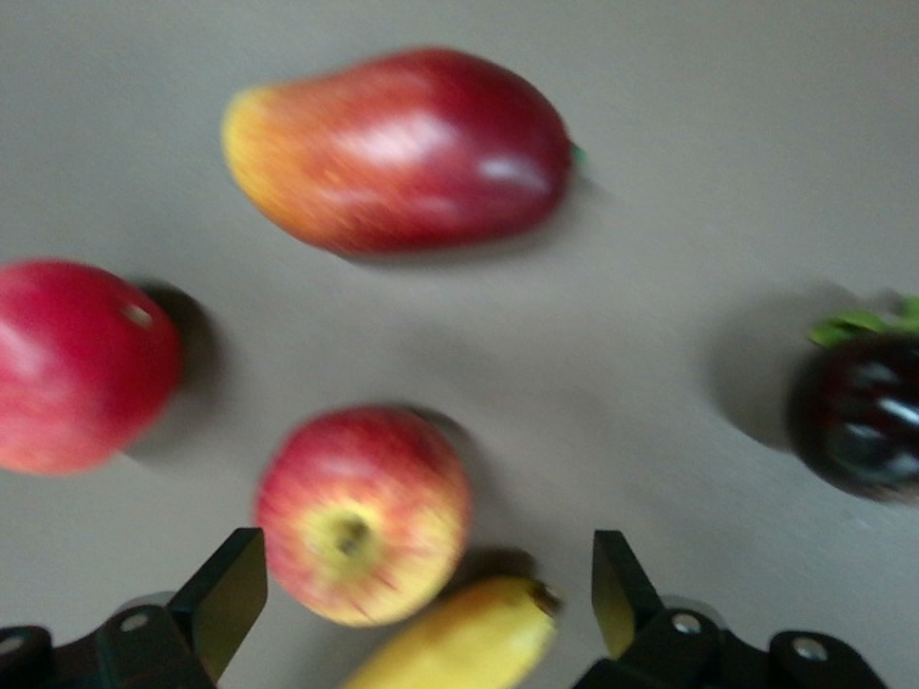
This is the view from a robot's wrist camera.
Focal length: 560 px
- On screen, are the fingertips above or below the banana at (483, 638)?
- The fingertips appear above the banana at (483, 638) in the picture.
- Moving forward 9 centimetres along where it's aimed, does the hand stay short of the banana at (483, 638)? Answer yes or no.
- No.
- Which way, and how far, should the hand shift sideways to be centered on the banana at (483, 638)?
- The side-to-side move that centers the gripper on the banana at (483, 638) is 1.7 centimetres to the right.
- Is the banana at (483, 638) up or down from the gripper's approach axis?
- To aim directly at the banana at (483, 638), the end effector must shift, in its own frame, down.
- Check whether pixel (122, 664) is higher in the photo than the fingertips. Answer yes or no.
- No.
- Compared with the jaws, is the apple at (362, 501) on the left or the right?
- Relative to the end effector, the apple at (362, 501) falls on the left.
